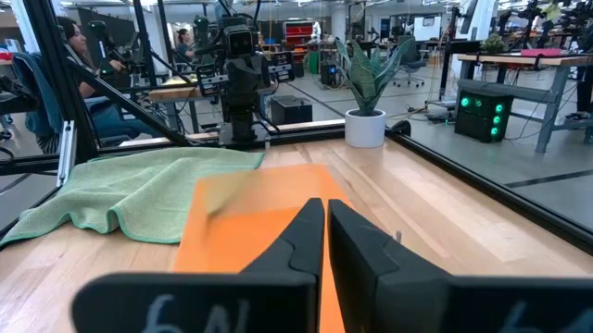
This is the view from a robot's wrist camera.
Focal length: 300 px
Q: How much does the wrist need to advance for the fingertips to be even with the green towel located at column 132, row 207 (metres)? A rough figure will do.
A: About 0.29 m.
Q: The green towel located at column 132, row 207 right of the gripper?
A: No.
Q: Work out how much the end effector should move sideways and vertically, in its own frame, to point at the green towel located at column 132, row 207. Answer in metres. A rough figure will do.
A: Left by 0.25 m; down by 0.16 m.
